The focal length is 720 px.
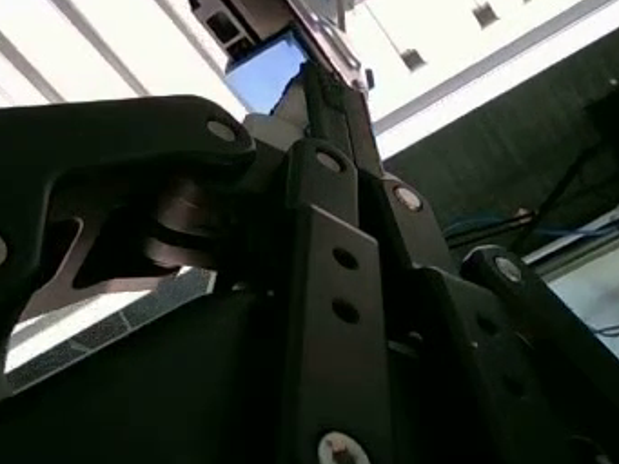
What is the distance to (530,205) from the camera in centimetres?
141.9

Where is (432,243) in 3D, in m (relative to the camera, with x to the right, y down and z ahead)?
(0.020, 0.002, 0.117)

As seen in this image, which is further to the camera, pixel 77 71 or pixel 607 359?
pixel 77 71

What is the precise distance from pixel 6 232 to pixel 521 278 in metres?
0.080

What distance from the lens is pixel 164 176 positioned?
10.3cm

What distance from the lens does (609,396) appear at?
10.1cm

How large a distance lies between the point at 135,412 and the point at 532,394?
46 millimetres

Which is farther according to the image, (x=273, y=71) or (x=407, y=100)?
(x=407, y=100)

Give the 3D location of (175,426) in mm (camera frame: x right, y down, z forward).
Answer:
(-13, 19, 70)

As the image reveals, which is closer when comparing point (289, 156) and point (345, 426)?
point (345, 426)

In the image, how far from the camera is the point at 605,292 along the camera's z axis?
1372 millimetres

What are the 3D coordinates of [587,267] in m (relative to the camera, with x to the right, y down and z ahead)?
(0.502, 0.062, 1.340)

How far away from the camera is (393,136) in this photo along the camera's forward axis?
37.5 cm

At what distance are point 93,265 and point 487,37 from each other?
283mm

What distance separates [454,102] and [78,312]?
25.8 centimetres

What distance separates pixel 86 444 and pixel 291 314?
0.026 meters

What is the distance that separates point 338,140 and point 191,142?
0.038m

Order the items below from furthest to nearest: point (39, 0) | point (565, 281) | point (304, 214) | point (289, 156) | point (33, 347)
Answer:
point (565, 281) → point (33, 347) → point (39, 0) → point (289, 156) → point (304, 214)

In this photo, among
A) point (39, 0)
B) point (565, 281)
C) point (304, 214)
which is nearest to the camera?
point (304, 214)

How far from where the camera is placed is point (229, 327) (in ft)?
0.278

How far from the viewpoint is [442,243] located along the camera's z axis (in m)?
0.119

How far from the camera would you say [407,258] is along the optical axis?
0.353ft

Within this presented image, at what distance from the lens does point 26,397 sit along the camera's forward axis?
0.065 m
